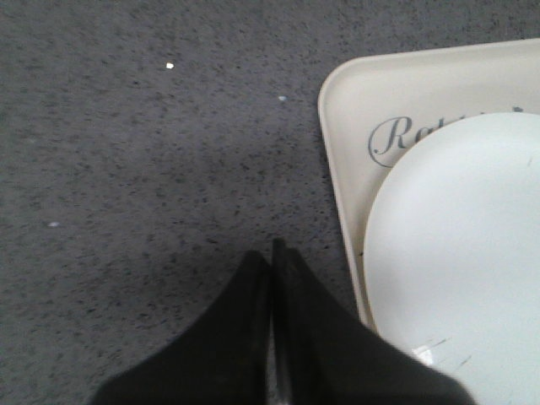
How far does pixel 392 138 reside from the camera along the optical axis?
0.254m

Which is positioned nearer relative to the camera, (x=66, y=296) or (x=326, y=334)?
(x=326, y=334)

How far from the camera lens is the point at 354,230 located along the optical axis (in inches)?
9.39

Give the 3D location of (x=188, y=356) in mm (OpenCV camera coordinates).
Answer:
(-13, 28, 68)

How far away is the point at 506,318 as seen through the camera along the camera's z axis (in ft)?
0.745

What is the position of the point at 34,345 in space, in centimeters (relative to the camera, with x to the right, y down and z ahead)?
(-12.6, 8.6, 22.2)

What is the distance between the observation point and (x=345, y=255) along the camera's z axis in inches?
9.31

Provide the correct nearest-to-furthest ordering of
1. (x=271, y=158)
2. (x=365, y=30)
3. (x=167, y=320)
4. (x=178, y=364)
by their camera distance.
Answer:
(x=178, y=364) → (x=167, y=320) → (x=271, y=158) → (x=365, y=30)

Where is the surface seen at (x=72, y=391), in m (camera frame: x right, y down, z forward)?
(-0.103, 0.108, 0.216)

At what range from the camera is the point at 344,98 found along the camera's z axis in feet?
0.859

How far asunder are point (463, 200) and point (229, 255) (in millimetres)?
140

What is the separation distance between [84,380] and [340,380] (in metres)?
0.204

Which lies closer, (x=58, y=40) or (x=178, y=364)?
(x=178, y=364)

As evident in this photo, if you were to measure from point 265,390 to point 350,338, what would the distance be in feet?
0.075

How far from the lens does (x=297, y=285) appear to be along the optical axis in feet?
0.318

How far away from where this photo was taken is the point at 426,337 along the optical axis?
0.734 feet

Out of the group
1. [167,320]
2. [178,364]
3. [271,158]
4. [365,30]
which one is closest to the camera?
[178,364]

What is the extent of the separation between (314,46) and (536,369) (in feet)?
0.740

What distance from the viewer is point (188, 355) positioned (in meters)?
0.068

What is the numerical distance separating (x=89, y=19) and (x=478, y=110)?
0.257m

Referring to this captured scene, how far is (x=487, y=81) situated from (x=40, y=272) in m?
0.289

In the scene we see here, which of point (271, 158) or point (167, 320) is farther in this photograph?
point (271, 158)

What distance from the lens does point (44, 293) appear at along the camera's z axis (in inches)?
9.01
